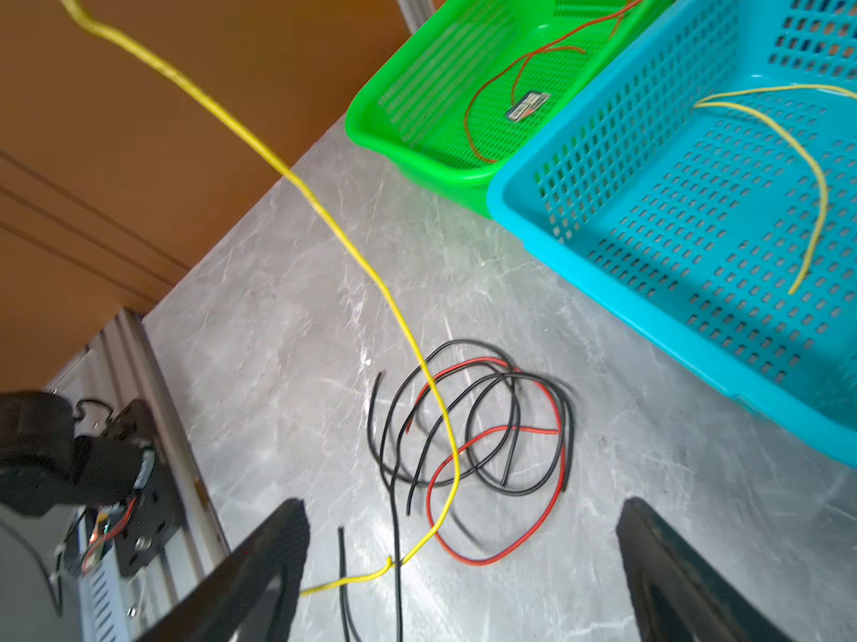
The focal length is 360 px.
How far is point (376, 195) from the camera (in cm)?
50.4
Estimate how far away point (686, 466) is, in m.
0.245
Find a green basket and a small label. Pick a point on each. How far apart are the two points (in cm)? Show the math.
Green basket: at (406, 112), depth ~ 47.5 cm
Small label: at (535, 99), depth ~ 47.0 cm
Gap across the image ~ 16.9 cm
Depth gap = 47.5 - 47.0 = 0.5 cm
Total distance = sqrt(gap across the image**2 + depth gap**2) = sqrt(16.9**2 + 0.5**2) = 16.9 cm
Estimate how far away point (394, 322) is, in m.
0.389
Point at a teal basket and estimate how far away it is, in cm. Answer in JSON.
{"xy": [660, 199], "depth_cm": 34.2}
